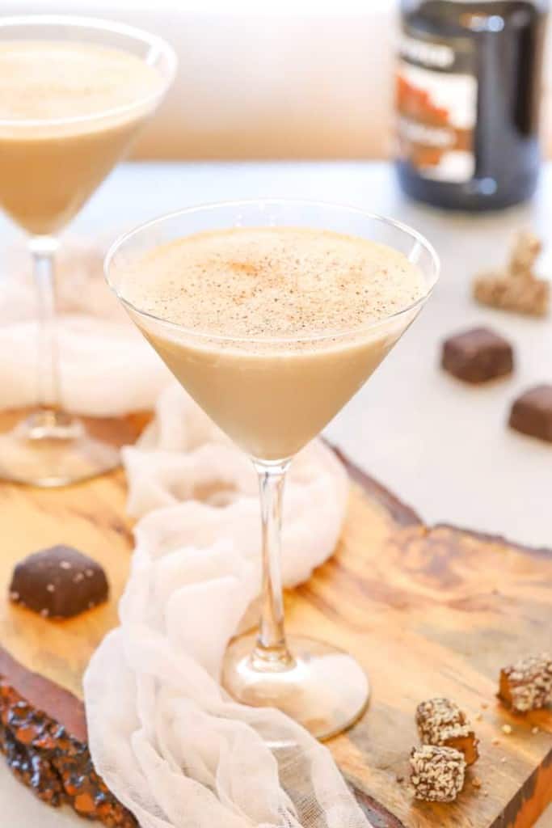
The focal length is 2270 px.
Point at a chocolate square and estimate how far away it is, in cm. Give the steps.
Position in the image: (478, 355)
Edges: (443, 354), (513, 356)
Size in pixels = √((513 − 443)² + (356 − 354)²) = 70 px
True size ≈ 3.1 cm
Depth = focal length × true size / size in pixels = 2270 × 3.1 / 70 = 100.5 cm
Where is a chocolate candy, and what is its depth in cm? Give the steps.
Position in the image: (59, 583)
Edges: (11, 582), (107, 583)
Size in pixels = √((107 − 11)² + (583 − 582)²) = 96 px
True size ≈ 3.4 cm
Depth = focal length × true size / size in pixels = 2270 × 3.4 / 96 = 80.4 cm
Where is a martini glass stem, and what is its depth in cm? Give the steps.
Position in the image: (272, 570)
Edges: (271, 463), (271, 670)
Size in pixels = 670 − 463 = 207 px
True size ≈ 7.1 cm
Depth = focal length × true size / size in pixels = 2270 × 7.1 / 207 = 77.9 cm
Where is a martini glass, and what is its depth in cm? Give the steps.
Position in the image: (275, 424)
Edges: (258, 204), (316, 734)
Size in pixels = √((316 − 258)² + (734 − 204)²) = 533 px
True size ≈ 17.5 cm
Depth = focal length × true size / size in pixels = 2270 × 17.5 / 533 = 74.5 cm
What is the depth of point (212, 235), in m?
0.768
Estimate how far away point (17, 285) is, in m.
1.040
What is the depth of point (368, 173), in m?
1.212
